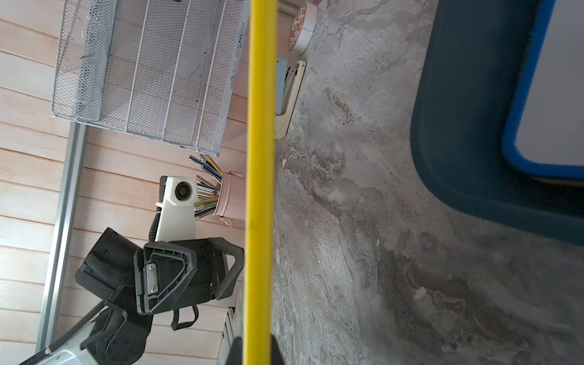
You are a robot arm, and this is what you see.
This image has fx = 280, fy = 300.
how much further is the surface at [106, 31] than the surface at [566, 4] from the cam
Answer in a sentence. Taking the surface at [566, 4] as the reference, the surface at [106, 31] is farther away by 31.4 cm.
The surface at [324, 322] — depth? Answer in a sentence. The surface at [324, 322] has a depth from the camera of 35.0 cm.
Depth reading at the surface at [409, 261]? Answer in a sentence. In this image, the depth of the surface at [409, 261] is roughly 25.5 cm.
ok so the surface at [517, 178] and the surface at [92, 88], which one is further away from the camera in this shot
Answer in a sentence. Of the surface at [517, 178] and the surface at [92, 88], the more remote from the camera is the surface at [92, 88].
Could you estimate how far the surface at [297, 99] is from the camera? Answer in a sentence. The photo places the surface at [297, 99] at a depth of 59.6 cm.
